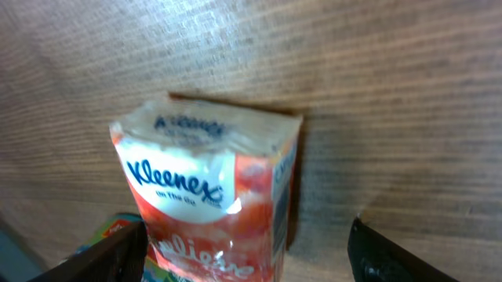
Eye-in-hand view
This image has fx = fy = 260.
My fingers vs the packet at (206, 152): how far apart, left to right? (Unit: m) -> 0.010 left
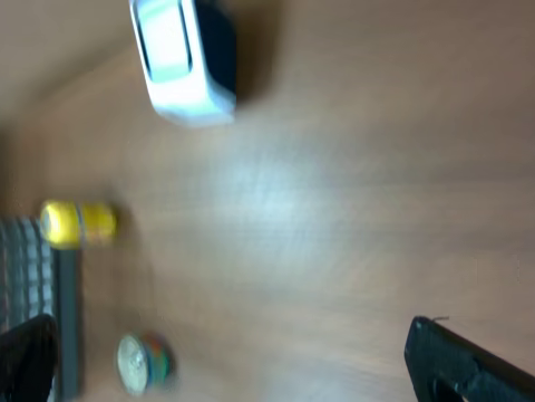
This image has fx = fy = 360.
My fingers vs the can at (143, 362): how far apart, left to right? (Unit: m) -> 0.113 left
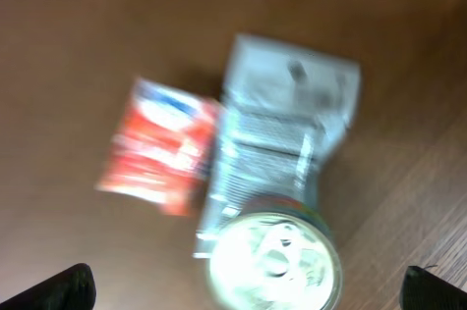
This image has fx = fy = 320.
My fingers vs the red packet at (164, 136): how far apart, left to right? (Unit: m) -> 0.051 left
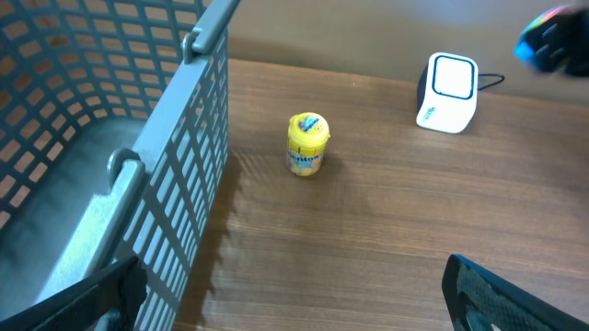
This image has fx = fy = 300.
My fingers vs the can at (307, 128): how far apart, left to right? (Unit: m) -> 0.018 right
